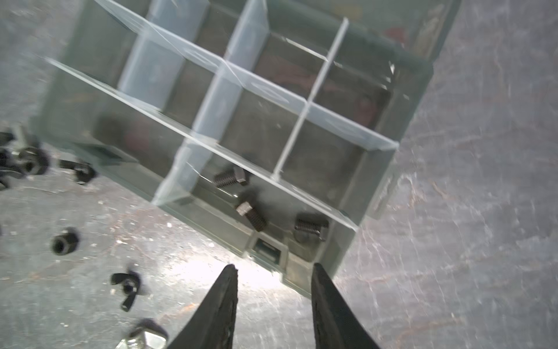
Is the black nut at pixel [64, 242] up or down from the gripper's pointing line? Move the gripper down.
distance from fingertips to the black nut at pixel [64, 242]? I estimate 27.0 centimeters.
